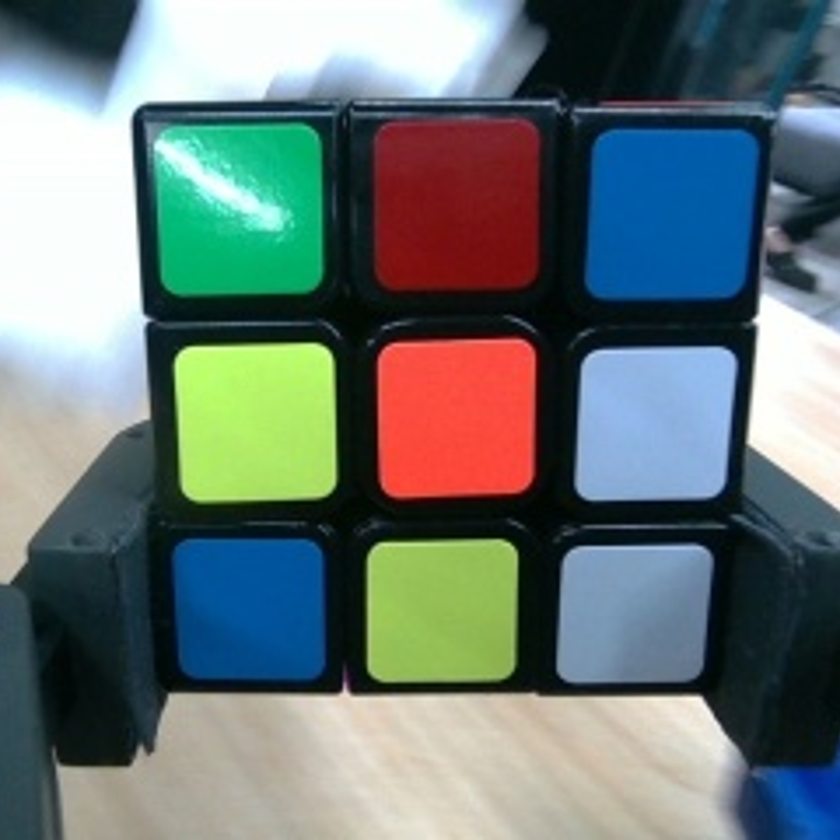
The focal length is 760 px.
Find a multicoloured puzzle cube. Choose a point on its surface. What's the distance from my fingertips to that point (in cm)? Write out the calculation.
Where the fingertips would meet: pixel (414, 464), depth: about 11.2 cm
Multicoloured puzzle cube: pixel (453, 274), depth: about 6.9 cm
Forward = object depth - fingertip depth = 6.9 - 11.2 = -4.3 cm
Right of the fingertips: about 0.0 cm
Down from the fingertips: about -2.0 cm
Distance = sqrt(forward^2 + right^2 + down^2) = sqrt((-4.3)^2 + 0.0^2 + (-2.0)^2) = 4.7 cm
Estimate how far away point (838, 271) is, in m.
2.73
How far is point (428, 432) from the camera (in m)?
0.07
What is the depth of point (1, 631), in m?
0.06
